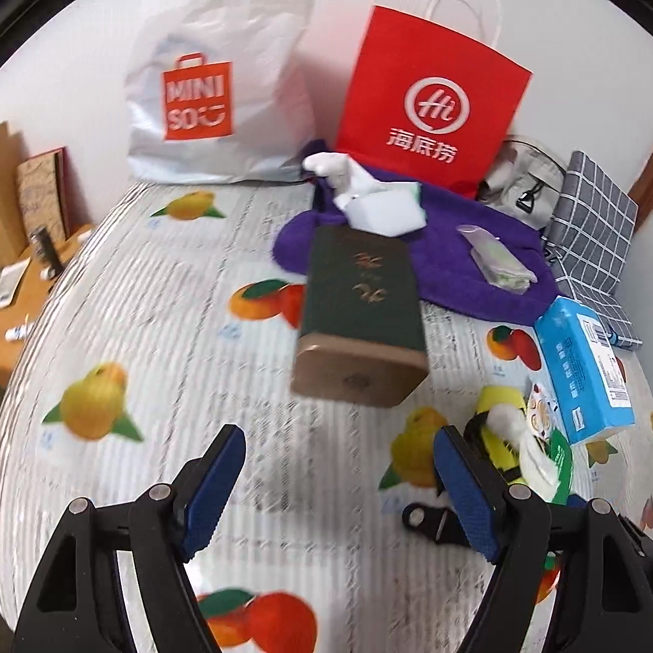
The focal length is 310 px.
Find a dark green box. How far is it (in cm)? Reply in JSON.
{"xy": [362, 306], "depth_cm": 18.8}
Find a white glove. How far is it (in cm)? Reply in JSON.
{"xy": [344, 173], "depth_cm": 32.5}
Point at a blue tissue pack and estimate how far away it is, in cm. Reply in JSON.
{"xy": [584, 361], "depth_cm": 24.0}
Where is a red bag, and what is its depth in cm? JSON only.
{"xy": [433, 96], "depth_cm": 28.1}
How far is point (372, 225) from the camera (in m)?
0.280
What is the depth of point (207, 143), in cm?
26.3
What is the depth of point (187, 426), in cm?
18.2
